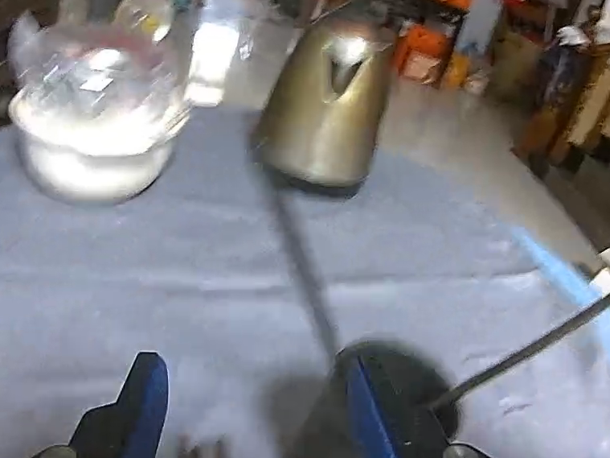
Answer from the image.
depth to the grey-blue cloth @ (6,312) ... 34 cm
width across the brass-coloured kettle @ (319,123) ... 13 cm
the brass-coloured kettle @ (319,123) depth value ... 55 cm
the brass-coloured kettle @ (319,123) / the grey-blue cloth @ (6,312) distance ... 38 cm
